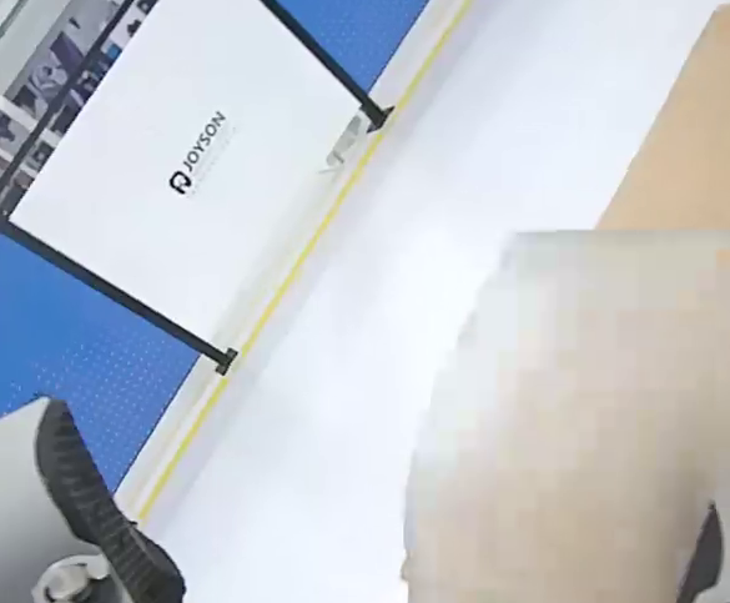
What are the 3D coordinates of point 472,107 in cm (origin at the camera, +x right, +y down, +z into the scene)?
(42.9, -75.8, 253.4)

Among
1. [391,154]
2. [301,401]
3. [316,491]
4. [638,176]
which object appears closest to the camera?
[638,176]

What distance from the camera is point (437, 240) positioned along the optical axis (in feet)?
6.917

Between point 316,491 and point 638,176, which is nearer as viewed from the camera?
point 638,176

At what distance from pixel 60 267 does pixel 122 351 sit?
0.422 meters

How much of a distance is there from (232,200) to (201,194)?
14.3 centimetres

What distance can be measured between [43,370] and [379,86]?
206.2 centimetres

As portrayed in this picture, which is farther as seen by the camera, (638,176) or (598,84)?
(598,84)

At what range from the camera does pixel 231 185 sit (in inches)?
113.64

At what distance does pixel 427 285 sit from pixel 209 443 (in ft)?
4.097

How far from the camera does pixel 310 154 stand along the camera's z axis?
3.061m

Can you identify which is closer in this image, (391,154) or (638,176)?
(638,176)

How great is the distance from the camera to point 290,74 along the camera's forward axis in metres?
2.970

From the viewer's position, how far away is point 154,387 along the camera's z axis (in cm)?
277.9

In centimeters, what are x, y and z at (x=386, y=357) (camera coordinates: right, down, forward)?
(6.8, 17.7, 190.0)

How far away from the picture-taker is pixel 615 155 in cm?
166.6

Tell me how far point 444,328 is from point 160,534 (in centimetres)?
153.6

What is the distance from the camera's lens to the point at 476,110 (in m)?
2.485

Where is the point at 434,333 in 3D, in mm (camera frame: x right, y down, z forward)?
(206, 96, 1777)

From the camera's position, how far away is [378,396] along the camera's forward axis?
1.792 meters

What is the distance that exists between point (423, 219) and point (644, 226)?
2039 mm

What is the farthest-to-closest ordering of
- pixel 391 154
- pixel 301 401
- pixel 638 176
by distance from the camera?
1. pixel 391 154
2. pixel 301 401
3. pixel 638 176

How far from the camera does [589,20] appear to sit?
222.9cm
